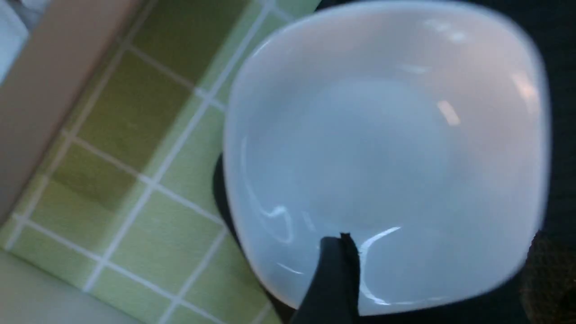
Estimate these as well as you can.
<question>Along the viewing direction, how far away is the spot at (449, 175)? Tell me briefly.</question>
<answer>That's 0.170 m.</answer>
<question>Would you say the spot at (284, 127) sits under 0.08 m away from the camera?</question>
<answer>no</answer>
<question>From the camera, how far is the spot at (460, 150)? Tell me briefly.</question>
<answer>Looks like 0.167 m.</answer>
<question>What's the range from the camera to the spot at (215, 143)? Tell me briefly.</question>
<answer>Its depth is about 0.170 m.</answer>
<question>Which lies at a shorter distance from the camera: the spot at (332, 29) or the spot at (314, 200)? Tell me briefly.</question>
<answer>The spot at (332, 29).</answer>
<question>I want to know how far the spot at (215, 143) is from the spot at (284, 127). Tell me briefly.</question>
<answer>Roughly 0.032 m.</answer>
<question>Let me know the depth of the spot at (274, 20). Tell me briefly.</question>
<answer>The depth is 0.160 m.</answer>
